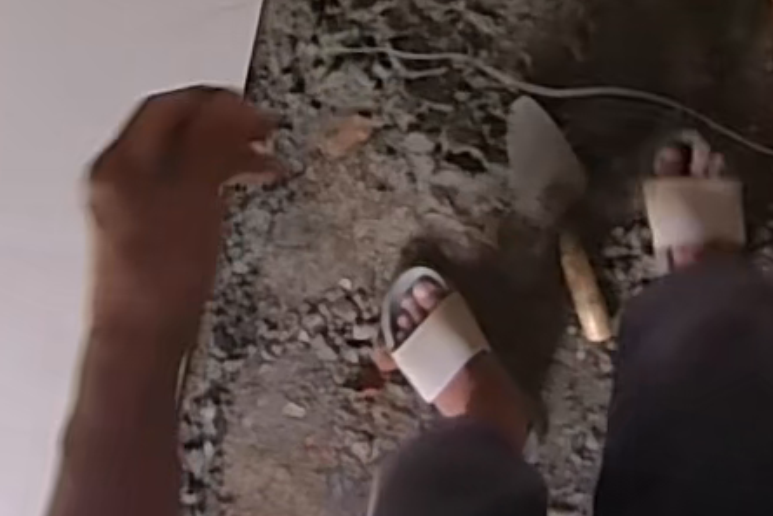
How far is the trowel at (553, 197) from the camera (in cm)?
122.1
